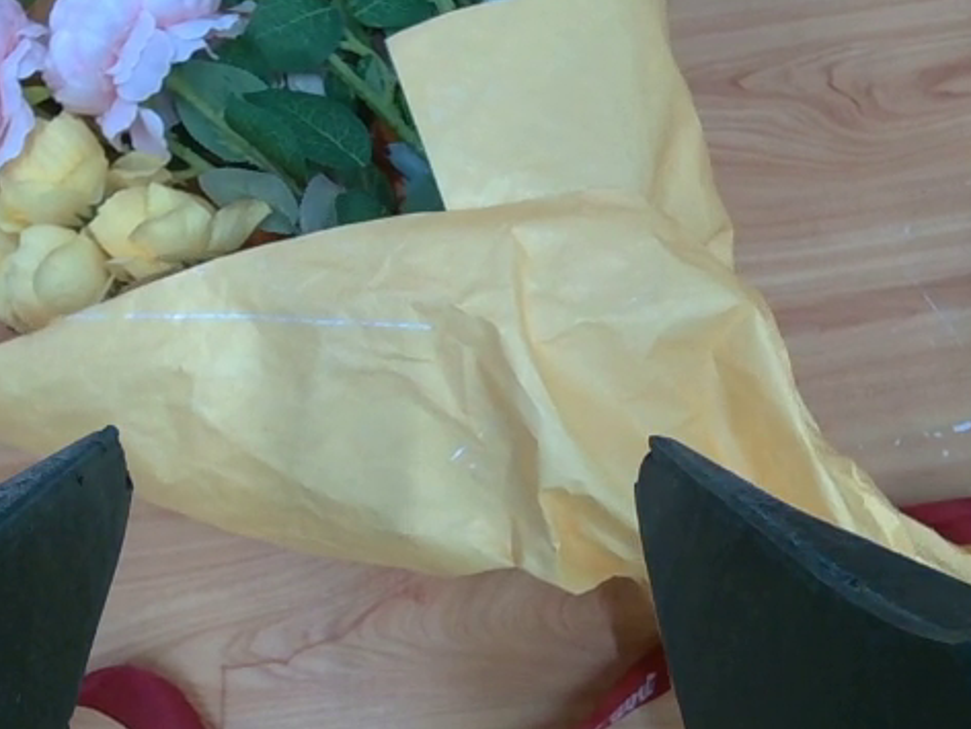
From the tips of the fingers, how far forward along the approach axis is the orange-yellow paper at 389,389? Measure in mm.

67 mm

